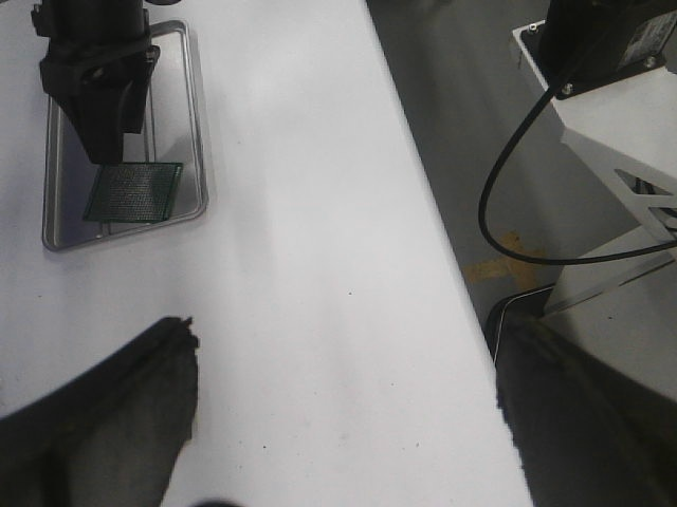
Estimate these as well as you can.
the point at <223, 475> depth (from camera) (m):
0.353
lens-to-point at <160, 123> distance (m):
0.484
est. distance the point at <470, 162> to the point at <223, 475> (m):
1.070
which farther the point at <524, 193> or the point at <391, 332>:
point at <524, 193>
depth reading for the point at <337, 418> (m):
0.357
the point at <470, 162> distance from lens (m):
1.286
